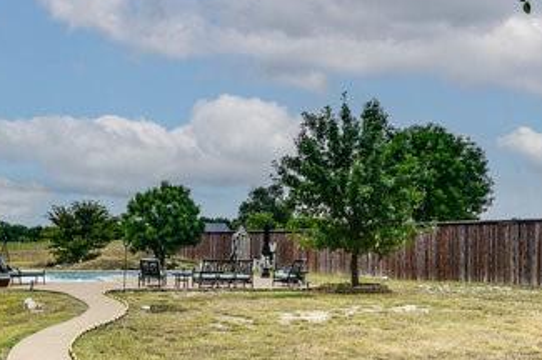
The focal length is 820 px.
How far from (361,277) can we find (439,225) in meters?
4.14

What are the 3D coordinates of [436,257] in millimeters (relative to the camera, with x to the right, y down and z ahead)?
(5862, 2794, 29760)

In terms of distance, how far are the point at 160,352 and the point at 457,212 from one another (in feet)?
158

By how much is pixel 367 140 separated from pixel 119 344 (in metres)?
13.1

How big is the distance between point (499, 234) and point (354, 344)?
51.2 ft

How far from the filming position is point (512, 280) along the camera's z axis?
26413mm

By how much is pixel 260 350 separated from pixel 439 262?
18776 mm

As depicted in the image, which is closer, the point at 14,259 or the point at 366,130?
the point at 366,130

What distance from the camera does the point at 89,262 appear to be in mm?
39362

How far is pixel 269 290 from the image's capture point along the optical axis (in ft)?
78.1

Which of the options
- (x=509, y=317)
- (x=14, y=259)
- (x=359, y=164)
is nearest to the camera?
(x=509, y=317)

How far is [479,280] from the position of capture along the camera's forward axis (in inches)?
1093

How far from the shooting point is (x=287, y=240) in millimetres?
37710

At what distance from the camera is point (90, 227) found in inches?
1609

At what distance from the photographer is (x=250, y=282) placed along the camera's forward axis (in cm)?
2416

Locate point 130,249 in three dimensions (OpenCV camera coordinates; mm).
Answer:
(-6575, 3251, 37836)

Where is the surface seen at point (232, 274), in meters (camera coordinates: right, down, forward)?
(-1.16, 2.85, 24.51)

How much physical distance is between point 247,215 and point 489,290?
182 ft

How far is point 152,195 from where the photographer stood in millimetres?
37008

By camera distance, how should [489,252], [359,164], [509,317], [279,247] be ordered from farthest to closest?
[279,247] > [489,252] > [359,164] > [509,317]

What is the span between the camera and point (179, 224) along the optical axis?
36314 mm

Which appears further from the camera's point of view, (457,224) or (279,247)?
(279,247)

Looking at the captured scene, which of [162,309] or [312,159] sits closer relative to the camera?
[162,309]
